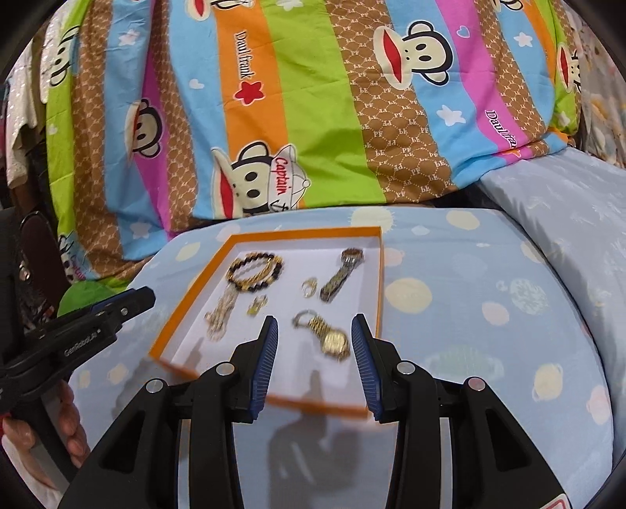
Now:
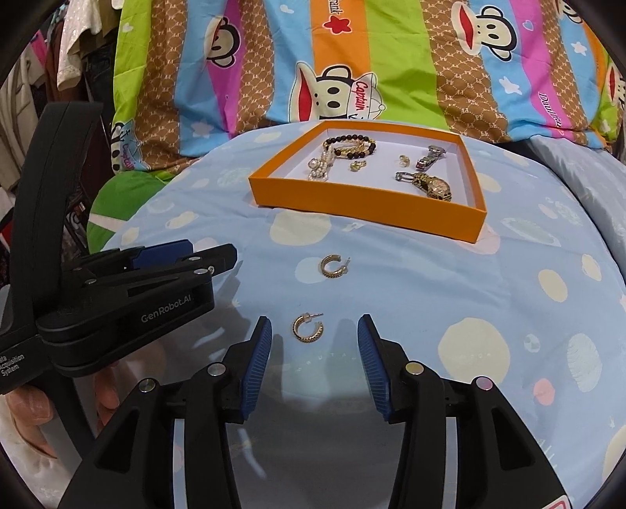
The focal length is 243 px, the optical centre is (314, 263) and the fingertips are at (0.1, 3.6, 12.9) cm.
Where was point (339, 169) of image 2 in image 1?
[238, 313]
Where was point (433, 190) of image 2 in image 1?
[326, 347]
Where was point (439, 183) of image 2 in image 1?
[334, 337]
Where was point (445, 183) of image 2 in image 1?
[342, 335]
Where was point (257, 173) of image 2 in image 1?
[154, 347]
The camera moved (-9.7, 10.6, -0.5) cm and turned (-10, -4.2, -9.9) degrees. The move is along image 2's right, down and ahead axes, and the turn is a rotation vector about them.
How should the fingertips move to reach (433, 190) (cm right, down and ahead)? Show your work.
In image 1: (326, 347)
Lens distortion: too large to triangulate
Depth ~ 20.0 cm
Right of the camera ~ 11.1 cm
Down from the camera ~ -6.9 cm
From the fingertips = (right, down, depth) - fingertips = (11.1, -6.9, 20.0) - (0.1, 3.6, 12.9) = (11.0, -10.5, 7.1) cm
If I closed now, would that point be between the fingertips? no
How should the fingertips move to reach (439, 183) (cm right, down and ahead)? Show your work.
In image 1: (334, 337)
Lens distortion: too large to triangulate
Depth ~ 20.3 cm
Right of the camera ~ 12.0 cm
Down from the camera ~ -7.7 cm
From the fingertips = (right, down, depth) - fingertips = (12.0, -7.7, 20.3) - (0.1, 3.6, 12.9) = (11.9, -11.3, 7.4) cm
If I closed now, would that point be between the fingertips? no
